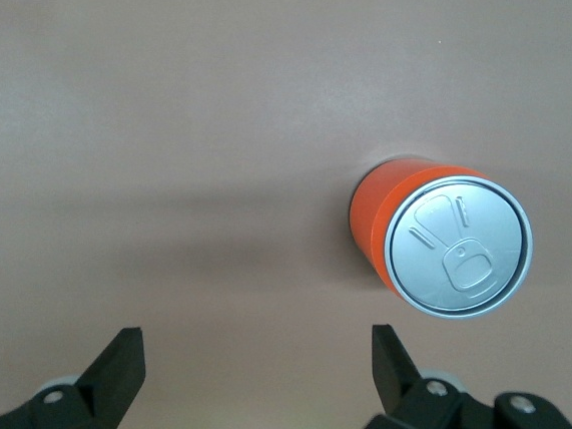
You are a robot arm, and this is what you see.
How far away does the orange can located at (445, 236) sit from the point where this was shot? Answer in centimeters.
Somewhere near 43.3 cm.
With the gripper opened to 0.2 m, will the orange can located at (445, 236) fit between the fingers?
yep
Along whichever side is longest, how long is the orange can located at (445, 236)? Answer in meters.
I'd put the orange can located at (445, 236) at 0.246 m.
